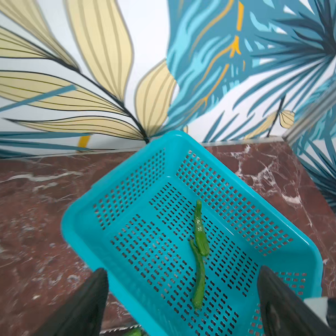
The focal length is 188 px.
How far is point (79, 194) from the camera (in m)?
0.37
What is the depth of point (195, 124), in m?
0.50
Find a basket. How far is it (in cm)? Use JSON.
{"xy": [128, 186], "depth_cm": 33.0}
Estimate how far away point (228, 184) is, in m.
0.37
